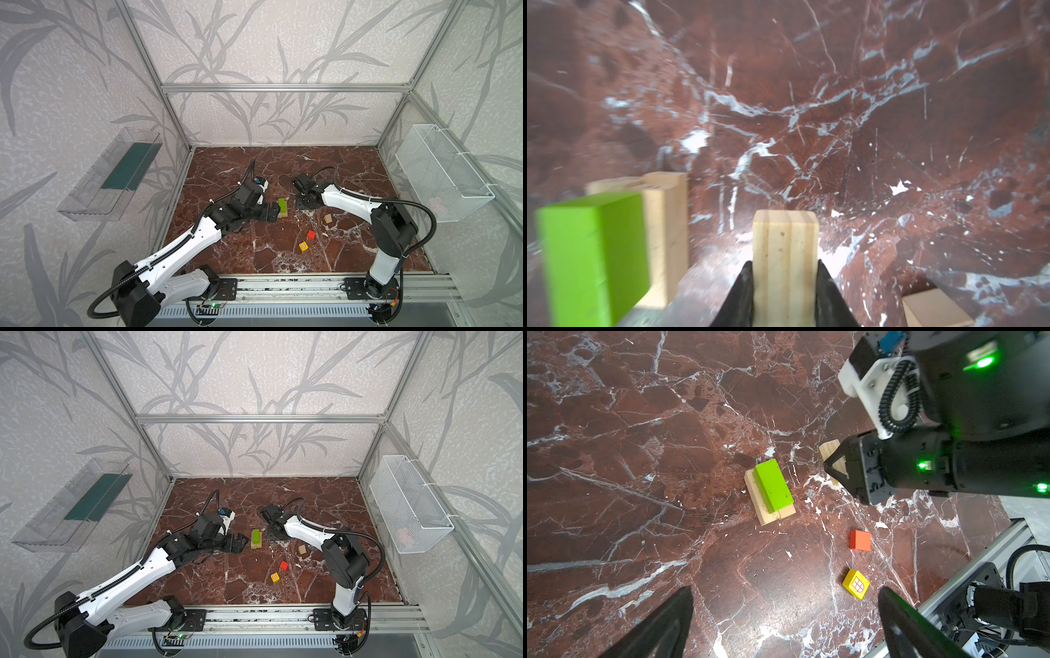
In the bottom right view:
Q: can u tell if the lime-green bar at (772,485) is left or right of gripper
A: left
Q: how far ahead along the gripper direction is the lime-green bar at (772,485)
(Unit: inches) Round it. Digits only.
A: 6
